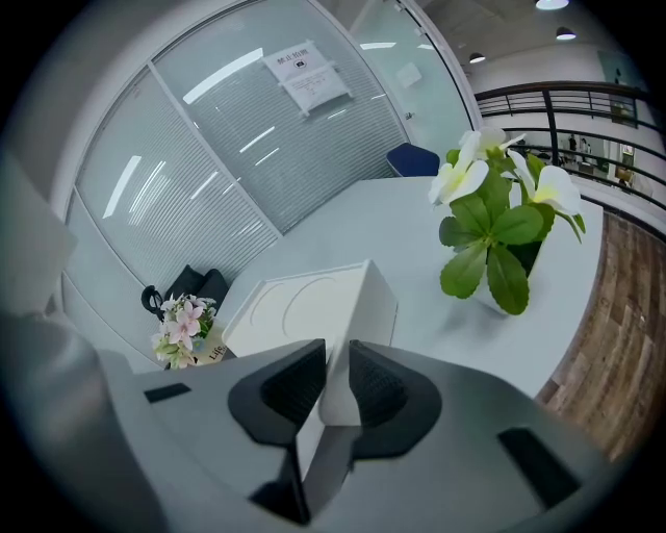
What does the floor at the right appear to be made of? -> The floor appears to be made of wood or wood-effect planks.
Compared with the box @ x=308, y=304, is the point at x=378, y=352 farther from the camera? -> no
Need the camera-distance difference: the point at x=452, y=142 minus the point at x=288, y=367. -> 99.1 cm
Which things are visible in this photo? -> Table, white box, two flower pots, chairs, glass partition, paper notice, railing, gripper
Measure how far the point at x=452, y=142 and the point at x=469, y=353 are from each other. -> 184.0 cm
Distance of the point at x=381, y=131 relative to the box @ x=308, y=304? -> 116.2 cm
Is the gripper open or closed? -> Nearly closed
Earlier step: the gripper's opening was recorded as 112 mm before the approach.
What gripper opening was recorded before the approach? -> The recorded gripper opening was 112 mm.
